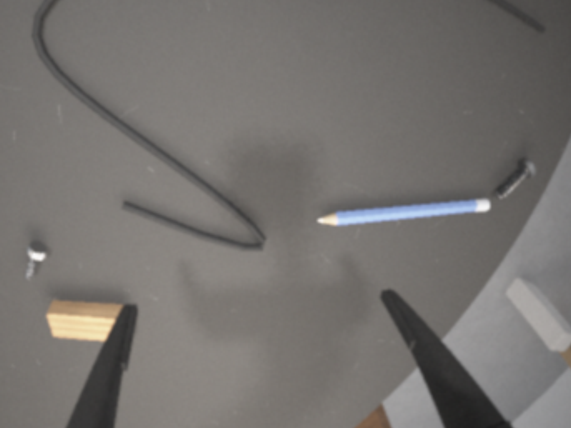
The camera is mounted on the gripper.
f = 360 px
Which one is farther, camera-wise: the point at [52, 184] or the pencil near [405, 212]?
The pencil near [405, 212], I'd say.
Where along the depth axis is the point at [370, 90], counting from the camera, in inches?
Somewhere near 7.3 inches.
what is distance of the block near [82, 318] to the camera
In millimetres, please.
It's roughly 196 millimetres from the lens.
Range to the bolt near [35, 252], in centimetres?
17.0 centimetres or so.
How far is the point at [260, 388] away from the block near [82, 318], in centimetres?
About 16.8 centimetres.
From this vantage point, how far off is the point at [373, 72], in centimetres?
It's roughly 18.0 centimetres from the lens.
